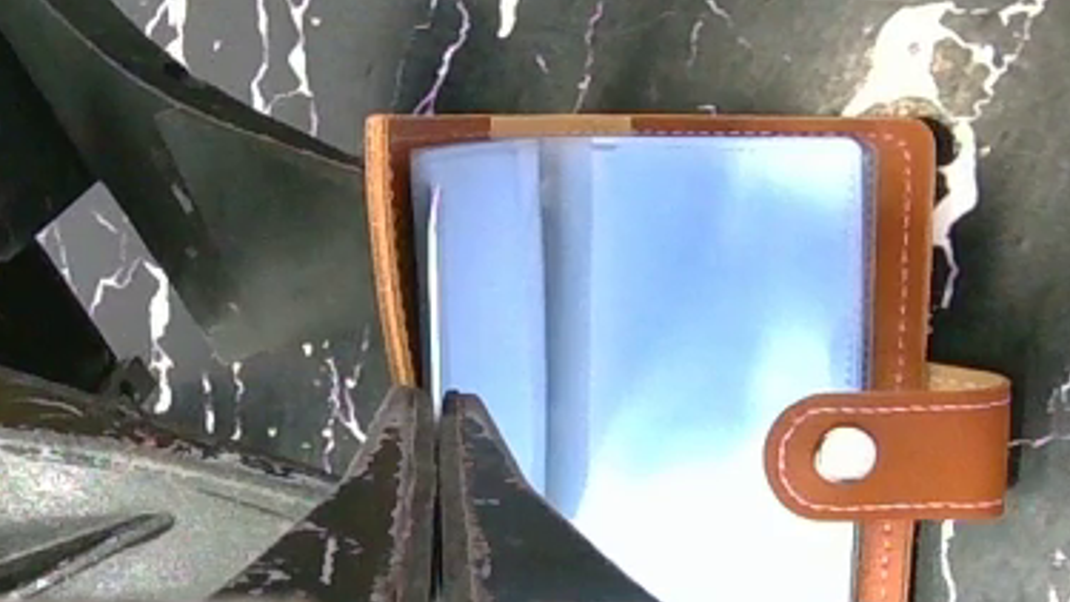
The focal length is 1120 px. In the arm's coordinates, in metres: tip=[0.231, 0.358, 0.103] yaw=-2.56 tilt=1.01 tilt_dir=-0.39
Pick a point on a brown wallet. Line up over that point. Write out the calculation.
Brown wallet: at (940, 423)
Where the gripper would land: (752, 348)
Offset right in the picture: about 0.047 m
Offset up in the picture: about -0.003 m
Picture right, in the arm's axes = (cos(yaw), sin(yaw)) = (cos(-2.56), sin(-2.56)) = (-0.836, -0.549)
Picture up, in the arm's axes = (-sin(yaw), cos(yaw)) = (0.549, -0.836)
Move = offset right * picture right + offset up * picture up = 0.047 * (-0.836, -0.549) + (-0.003) * (0.549, -0.836) = (-0.041, -0.023) m
New position = tip + move = (0.231, 0.358) + (-0.041, -0.023) = (0.190, 0.335) m
Distance to move = sqrt((-0.041)^2 + (-0.023)^2) = 0.047 m
Lined up already (within 0.02 m)? 0.047 >= 0.02, so no
